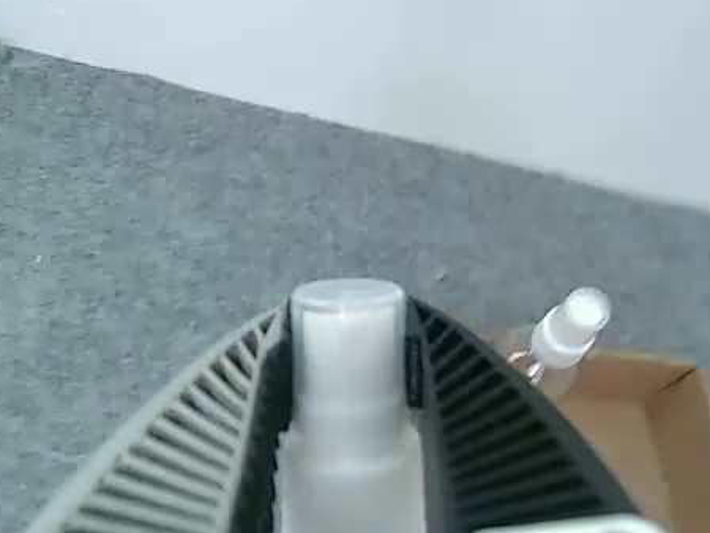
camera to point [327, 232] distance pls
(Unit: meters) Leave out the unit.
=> 0.508
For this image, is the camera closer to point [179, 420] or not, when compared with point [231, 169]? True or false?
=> True
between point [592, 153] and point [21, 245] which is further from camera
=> point [592, 153]
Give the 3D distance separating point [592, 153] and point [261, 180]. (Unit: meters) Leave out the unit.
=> 0.274
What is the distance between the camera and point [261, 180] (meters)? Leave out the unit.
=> 0.524
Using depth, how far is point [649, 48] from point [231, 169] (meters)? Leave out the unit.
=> 0.312
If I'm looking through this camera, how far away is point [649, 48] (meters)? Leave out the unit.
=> 0.493
